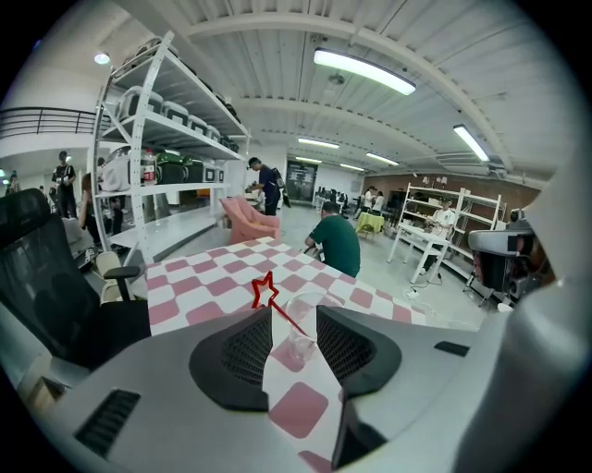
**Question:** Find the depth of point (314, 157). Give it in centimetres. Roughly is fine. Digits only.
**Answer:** 536

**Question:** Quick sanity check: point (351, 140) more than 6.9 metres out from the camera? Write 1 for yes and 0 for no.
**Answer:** 0

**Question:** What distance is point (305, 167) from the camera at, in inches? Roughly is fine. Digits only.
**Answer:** 215

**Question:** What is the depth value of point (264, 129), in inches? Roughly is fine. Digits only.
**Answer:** 154

